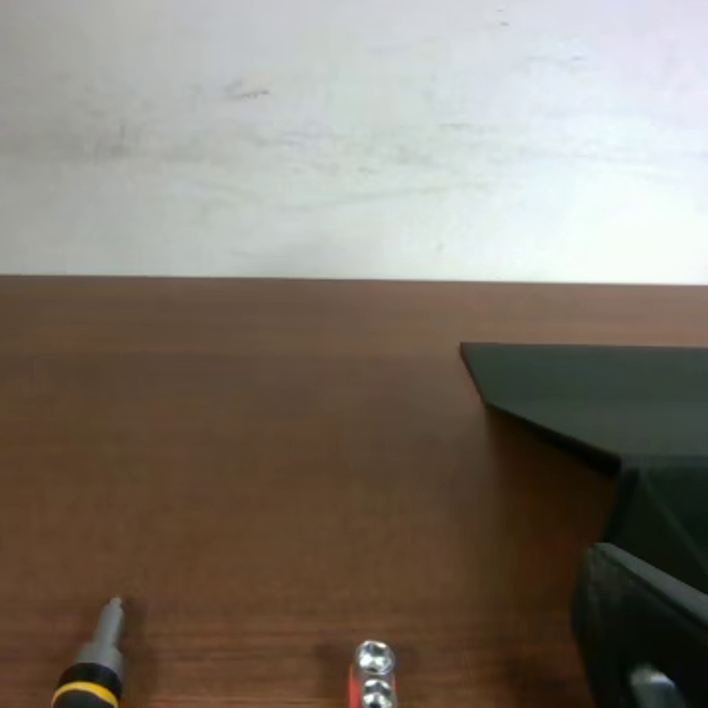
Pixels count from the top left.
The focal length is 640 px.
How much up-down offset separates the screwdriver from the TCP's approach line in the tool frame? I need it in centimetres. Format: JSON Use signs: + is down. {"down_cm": 14.4}
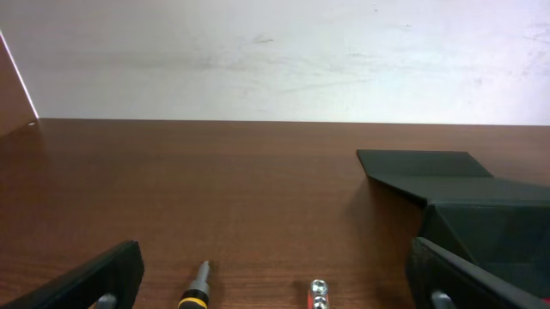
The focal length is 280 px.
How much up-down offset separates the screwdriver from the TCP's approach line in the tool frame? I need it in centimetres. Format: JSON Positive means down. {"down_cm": 14.4}
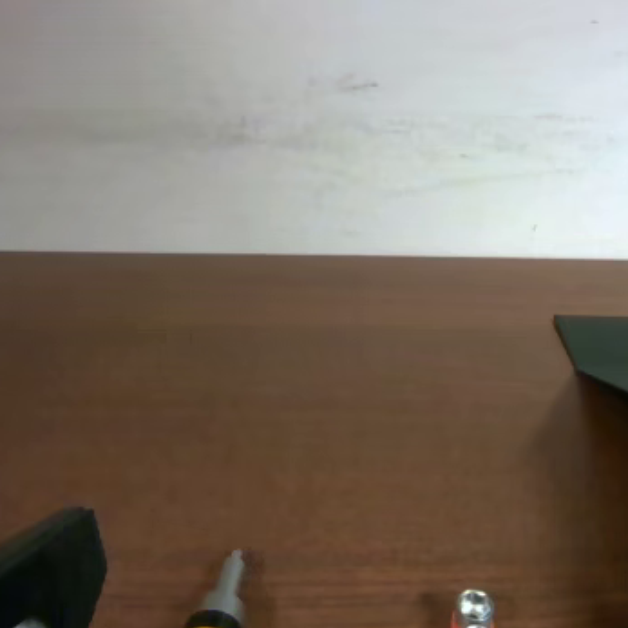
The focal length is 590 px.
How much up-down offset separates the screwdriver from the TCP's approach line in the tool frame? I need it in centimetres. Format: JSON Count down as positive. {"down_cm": 14.4}
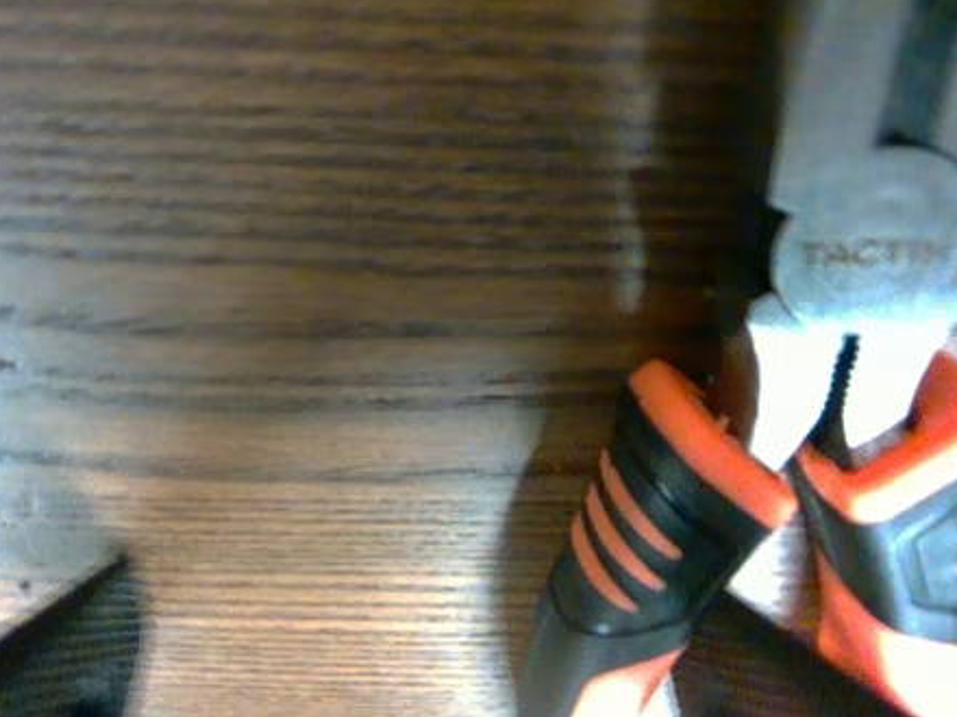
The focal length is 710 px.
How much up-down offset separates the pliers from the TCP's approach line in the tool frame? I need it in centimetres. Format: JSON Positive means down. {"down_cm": -3.9}
